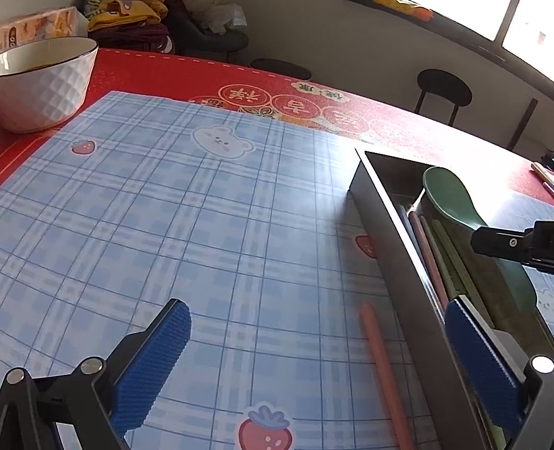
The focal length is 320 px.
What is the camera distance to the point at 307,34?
1.047m

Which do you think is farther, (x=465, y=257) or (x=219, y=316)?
(x=465, y=257)

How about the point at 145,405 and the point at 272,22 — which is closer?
the point at 145,405

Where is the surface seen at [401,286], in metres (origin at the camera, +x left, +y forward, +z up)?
(-0.077, 0.186, -0.039)

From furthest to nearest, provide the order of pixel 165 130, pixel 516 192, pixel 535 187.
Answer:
pixel 535 187 → pixel 516 192 → pixel 165 130

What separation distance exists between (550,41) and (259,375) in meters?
1.931

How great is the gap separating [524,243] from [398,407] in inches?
4.50

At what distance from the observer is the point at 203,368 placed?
0.143 m

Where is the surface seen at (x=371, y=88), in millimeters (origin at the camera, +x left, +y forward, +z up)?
(-375, 1161, 556)

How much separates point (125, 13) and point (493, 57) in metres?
1.393

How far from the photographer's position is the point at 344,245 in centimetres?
22.8

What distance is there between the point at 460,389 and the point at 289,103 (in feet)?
1.301

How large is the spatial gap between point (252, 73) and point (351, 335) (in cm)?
46.2

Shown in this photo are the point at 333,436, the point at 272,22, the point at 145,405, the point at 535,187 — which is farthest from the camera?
the point at 272,22

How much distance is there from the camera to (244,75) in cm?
47.3

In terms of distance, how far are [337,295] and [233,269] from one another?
66 mm

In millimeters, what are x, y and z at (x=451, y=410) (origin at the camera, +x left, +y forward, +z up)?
(-84, 122, -97)

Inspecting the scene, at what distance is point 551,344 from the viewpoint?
13.4 centimetres

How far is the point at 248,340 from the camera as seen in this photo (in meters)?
0.159

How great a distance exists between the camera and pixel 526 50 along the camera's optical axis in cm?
103.8

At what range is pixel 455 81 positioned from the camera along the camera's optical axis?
1.023 m

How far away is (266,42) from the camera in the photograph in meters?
1.080

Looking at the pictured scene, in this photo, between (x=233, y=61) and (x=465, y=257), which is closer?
(x=465, y=257)
